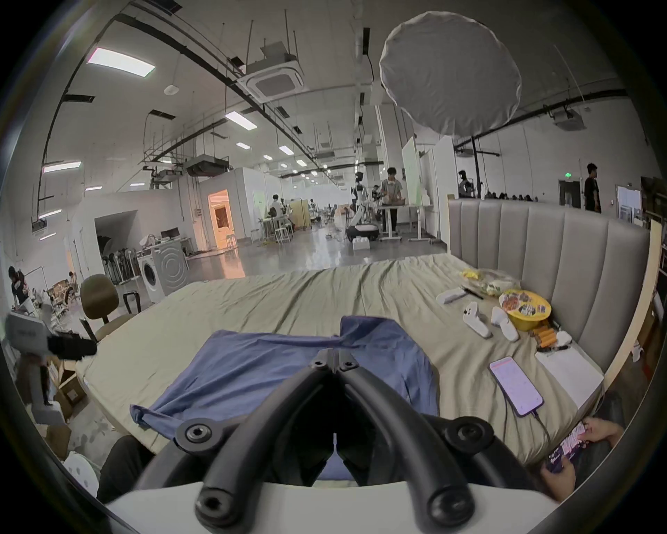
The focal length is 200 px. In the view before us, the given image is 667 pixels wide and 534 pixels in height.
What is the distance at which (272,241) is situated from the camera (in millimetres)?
6168

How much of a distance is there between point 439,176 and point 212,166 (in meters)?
7.048

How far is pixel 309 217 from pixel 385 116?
14.815ft

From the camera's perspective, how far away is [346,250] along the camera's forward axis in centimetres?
385.5

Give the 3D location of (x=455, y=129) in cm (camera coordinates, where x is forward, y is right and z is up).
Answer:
(87.4, 75.8, 85.8)

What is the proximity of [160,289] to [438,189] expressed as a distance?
15.131 feet

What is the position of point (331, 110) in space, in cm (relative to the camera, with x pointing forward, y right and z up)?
(602.0, -8.0, 600.7)

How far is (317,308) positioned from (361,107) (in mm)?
7661

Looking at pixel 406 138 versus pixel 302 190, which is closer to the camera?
pixel 406 138

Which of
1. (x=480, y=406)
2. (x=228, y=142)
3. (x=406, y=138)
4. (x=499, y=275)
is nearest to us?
(x=480, y=406)

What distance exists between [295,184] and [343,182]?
1.854 metres

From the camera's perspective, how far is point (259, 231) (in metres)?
7.013

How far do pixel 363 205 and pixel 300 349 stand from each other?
3.884 m

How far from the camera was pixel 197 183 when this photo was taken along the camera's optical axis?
6248 mm

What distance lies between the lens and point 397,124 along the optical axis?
488.2 centimetres

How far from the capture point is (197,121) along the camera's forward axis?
4436 mm

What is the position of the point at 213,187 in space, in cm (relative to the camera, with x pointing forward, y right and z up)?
(641.3, -471.1, 313.8)

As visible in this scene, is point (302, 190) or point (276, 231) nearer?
point (276, 231)

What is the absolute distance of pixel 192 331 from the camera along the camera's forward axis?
24.89 inches

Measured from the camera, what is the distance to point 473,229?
2.632 ft

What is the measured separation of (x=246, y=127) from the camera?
3.911 meters

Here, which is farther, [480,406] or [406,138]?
[406,138]

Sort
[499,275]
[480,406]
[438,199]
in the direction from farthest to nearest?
[438,199], [499,275], [480,406]
